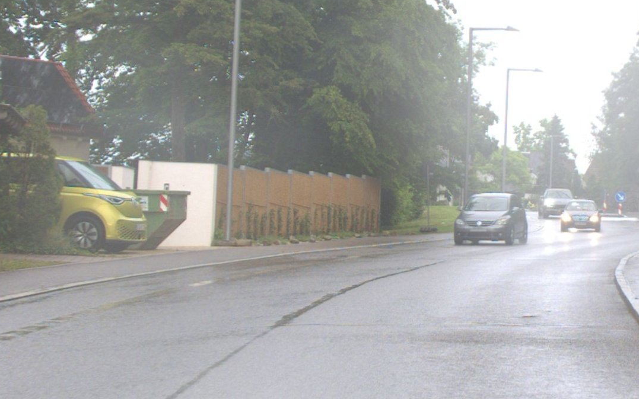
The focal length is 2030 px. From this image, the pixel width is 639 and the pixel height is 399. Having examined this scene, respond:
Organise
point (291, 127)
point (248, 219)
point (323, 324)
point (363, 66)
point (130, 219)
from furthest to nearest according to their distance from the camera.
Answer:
point (291, 127) > point (363, 66) > point (248, 219) > point (130, 219) > point (323, 324)

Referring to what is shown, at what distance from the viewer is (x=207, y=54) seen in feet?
194

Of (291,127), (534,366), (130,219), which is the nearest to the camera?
(534,366)

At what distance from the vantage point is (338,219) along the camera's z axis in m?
60.0

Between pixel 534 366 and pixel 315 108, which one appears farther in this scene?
pixel 315 108

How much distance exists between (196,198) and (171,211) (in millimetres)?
937

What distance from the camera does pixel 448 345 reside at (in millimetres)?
18558

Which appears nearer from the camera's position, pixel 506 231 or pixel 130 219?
pixel 130 219

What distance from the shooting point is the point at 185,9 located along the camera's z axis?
2479 inches

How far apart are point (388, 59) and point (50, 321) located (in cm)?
4484

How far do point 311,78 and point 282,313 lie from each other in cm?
3847

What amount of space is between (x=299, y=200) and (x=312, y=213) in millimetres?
1549

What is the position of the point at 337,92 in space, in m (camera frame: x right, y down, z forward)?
(0.59, -3.37, 64.12)

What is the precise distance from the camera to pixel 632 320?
22.4 m

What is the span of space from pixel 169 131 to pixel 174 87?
9.11ft

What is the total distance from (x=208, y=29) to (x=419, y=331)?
4080cm

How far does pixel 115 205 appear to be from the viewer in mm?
39100

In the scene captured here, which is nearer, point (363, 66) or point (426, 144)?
point (363, 66)

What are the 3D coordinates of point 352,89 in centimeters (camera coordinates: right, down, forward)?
(104, -346, 6417)

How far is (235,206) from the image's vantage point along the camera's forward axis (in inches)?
1938

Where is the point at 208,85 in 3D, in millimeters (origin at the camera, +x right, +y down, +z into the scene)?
(-3687, -3759, 67742)

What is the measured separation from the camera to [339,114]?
215 feet

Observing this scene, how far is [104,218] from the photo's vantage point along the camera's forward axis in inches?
1543
